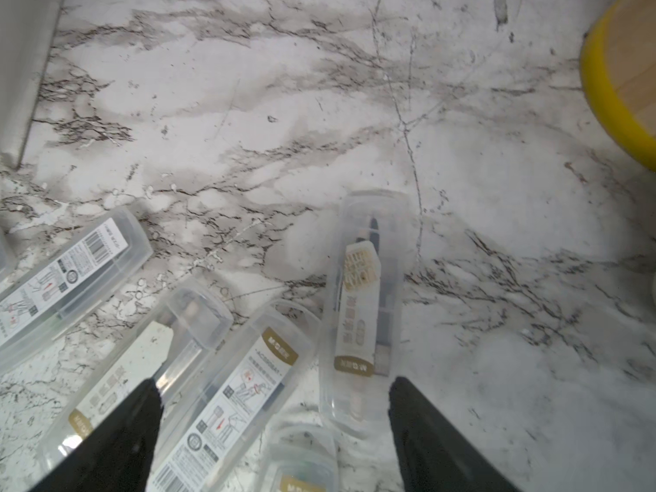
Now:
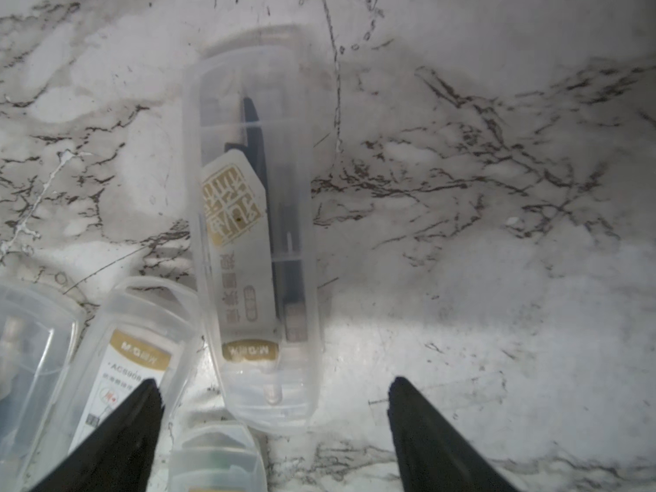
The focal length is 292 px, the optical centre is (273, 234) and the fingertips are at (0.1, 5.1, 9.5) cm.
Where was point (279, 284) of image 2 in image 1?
[379, 326]
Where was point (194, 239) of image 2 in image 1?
[329, 285]
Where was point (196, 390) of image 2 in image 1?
[292, 403]
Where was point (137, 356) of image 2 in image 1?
[277, 349]
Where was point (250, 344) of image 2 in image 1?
[354, 361]
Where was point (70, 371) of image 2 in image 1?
[217, 353]
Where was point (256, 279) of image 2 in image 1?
[367, 317]
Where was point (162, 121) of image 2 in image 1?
[318, 218]
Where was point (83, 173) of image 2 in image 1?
[263, 233]
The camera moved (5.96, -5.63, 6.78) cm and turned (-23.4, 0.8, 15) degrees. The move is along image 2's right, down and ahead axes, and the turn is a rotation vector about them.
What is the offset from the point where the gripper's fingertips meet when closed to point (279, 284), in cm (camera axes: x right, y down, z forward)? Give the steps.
In image 1: (379, 326)
Lens distortion: small
Corrected for the turn = (379, 326) rotated by (23.4, -0.8, -15) degrees = (376, 176)
Shift in y = 176 − 284 = -108 px
Pixels from centre = 176 − 234 = -58 px
Depth = (focal length × move down − pixels from centre × move ahead) / shift = (292 × (-5.63) − (-58) × 6.78) / (-108) = (-1643.96 − (-393.24)) / (-108) = -1250.72 / (-108) = 11.6 cm
Right of the camera ≈ 0.2 cm
Down from the camera ≈ 1.8 cm
From the fingertips = (right, down, depth) − fingertips = (0.2, 1.8, 11.6) − (0.1, 5.1, 9.5) = (0.1, -3.3, 2.1) cm
Between the fingers? no
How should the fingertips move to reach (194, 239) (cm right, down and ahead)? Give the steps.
In image 1: (329, 285)
Lens distortion: small
Corrected for the turn = (329, 285) rotated by (23.4, -0.8, -15) degrees = (322, 149)
Shift in x = 322 − 194 = 128 px
Pixels from centre = 322 − 273 = 49 px
Depth = (focal length × move right − pixels from centre × move ahead) / shift = (292 × 5.96 − 49 × 6.78) / 128 = (1740.32 − 332.22) / 128 = 1408.1 / 128 = 11.0 cm
Right of the camera = (x − centre x) × depth / focal length = (194 − 273) × 11.0 / 292 = -3.0 cm
Down from the camera = (y − centre y) × depth / focal length = (239 − 234) × 11.0 / 292 = 0.2 cm
From the fingertips = (right, down, depth) − fingertips = (-3.0, 0.2, 11.0) − (0.1, 5.1, 9.5) = (-3.1, -4.9, 1.5) cm
Between the fingers? no
